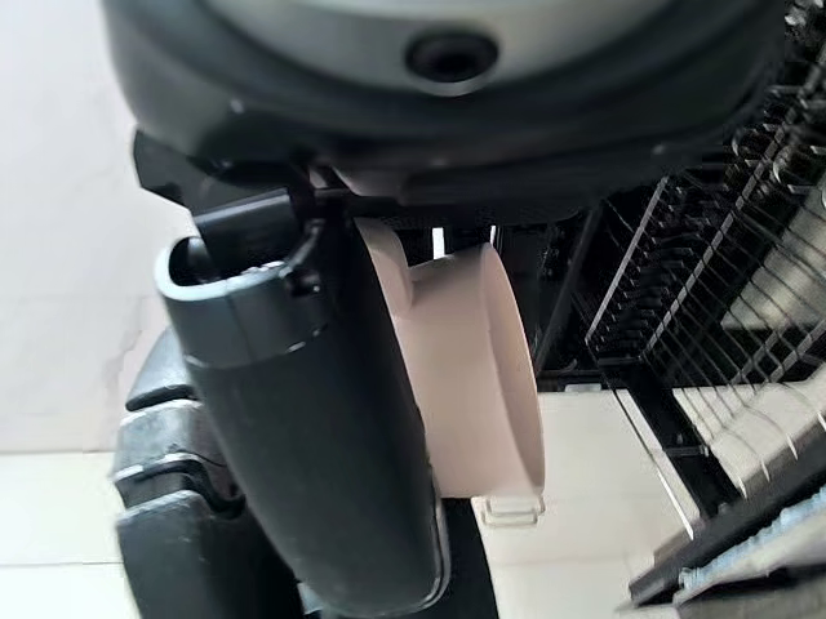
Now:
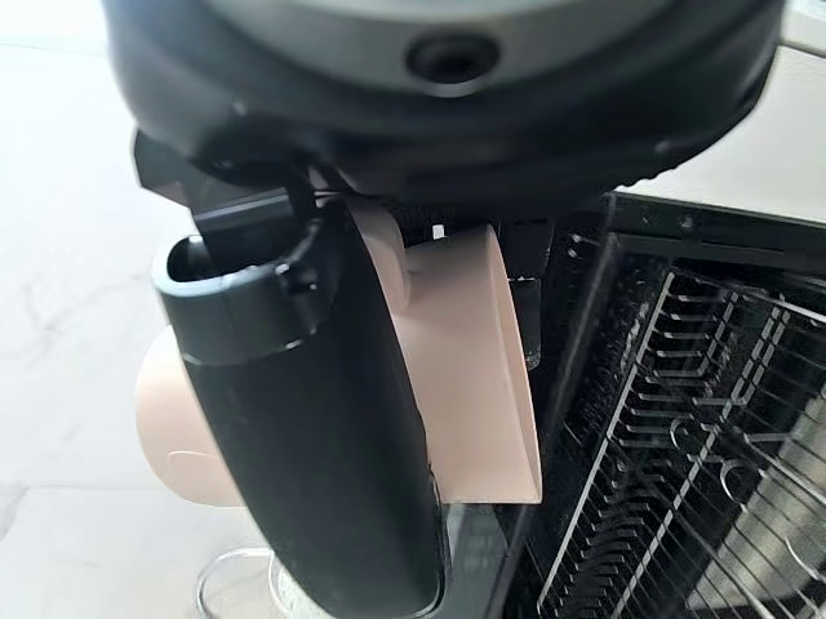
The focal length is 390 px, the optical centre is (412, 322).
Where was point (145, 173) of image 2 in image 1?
on the gripper
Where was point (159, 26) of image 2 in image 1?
on the gripper
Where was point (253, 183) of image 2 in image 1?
on the gripper
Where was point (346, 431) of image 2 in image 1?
on the gripper
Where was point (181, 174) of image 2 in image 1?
on the gripper
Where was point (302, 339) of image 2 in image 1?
on the gripper
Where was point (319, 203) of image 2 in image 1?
on the gripper
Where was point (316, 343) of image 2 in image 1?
on the gripper
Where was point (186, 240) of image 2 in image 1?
on the gripper
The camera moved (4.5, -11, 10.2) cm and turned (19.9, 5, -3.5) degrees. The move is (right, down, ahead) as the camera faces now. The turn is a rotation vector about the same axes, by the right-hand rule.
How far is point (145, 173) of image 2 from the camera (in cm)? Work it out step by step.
Same point in image 1: it moves with the camera, so can't triangulate
Depth ≈ 6.2 cm
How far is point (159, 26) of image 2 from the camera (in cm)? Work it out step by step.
Same point in image 1: it moves with the camera, so can't triangulate
Depth ≈ 4.5 cm
